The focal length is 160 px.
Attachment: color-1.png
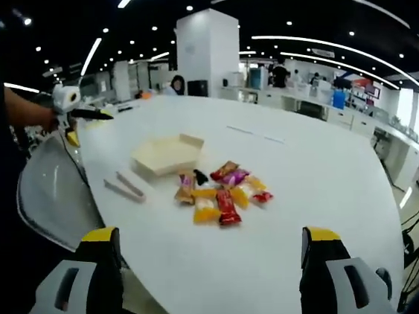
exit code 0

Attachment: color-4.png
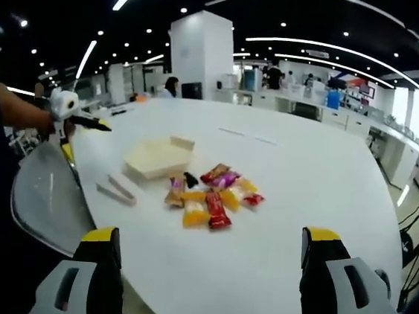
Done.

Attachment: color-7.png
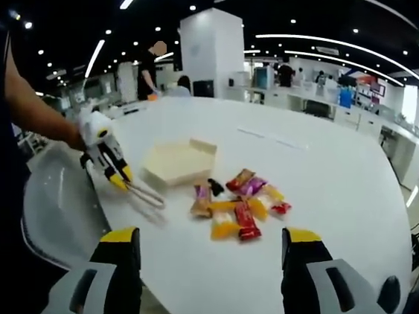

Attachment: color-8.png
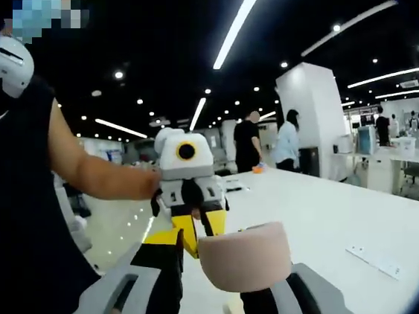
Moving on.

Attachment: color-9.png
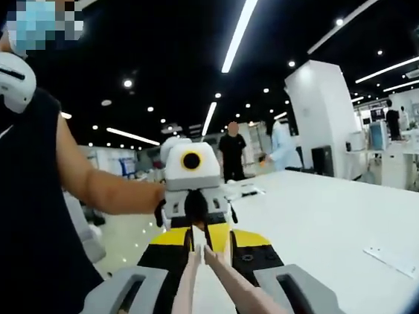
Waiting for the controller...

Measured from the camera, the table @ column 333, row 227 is 47.2 centimetres away.
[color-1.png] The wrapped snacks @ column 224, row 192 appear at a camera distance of 30.4 centimetres.
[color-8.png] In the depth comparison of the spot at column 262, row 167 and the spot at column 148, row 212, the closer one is the spot at column 262, row 167.
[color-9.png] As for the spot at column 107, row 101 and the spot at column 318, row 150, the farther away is the spot at column 107, row 101.
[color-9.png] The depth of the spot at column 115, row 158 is 516.2 centimetres.
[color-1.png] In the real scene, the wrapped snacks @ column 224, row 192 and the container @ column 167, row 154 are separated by 24.2 centimetres, point to point.
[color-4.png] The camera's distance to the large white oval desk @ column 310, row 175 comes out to 37.1 centimetres.
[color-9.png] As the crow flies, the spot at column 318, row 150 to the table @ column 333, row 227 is 242.6 centimetres.
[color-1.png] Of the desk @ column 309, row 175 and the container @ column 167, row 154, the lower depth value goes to the desk.
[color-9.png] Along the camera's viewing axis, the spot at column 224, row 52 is 234.9 centimetres out.
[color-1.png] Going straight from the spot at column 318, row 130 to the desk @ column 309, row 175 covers 48.4 centimetres.
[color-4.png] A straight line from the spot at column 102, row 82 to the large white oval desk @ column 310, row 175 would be 696.3 centimetres long.
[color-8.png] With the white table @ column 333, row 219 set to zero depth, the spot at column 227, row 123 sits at 554.3 centimetres.
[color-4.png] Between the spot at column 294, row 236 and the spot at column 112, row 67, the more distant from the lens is the spot at column 112, row 67.
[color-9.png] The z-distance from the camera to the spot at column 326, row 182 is 102.3 centimetres.
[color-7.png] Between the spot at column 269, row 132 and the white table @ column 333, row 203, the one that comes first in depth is the white table @ column 333, row 203.
